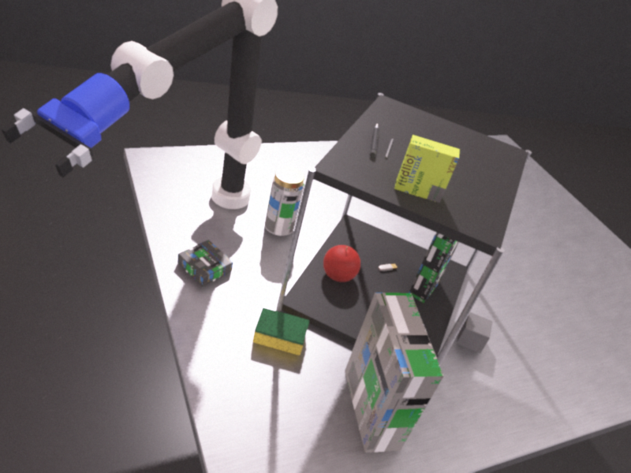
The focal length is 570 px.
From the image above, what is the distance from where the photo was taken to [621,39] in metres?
3.606

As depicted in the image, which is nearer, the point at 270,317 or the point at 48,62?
the point at 270,317

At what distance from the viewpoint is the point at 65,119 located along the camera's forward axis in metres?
0.859

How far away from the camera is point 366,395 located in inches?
35.94

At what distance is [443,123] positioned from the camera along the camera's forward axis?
43.78 inches

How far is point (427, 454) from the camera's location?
0.930 meters

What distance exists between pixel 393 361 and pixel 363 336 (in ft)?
0.431

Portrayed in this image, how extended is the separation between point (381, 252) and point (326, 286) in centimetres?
18.2

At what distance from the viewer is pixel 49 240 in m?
2.139

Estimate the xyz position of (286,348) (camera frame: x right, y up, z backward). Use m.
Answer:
(-0.052, -0.202, -1.022)

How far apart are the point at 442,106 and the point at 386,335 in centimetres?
313.2

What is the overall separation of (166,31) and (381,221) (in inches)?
88.61

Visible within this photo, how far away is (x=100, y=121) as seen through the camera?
2.886 feet

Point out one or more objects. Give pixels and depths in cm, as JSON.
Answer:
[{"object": "block", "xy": [475, 333], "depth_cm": 109.6}]

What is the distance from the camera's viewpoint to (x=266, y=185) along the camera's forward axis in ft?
4.599

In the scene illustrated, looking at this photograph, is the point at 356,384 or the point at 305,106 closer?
the point at 356,384

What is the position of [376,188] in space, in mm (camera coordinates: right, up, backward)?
(96, 76, -892)

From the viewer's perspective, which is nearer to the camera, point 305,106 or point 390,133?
point 390,133
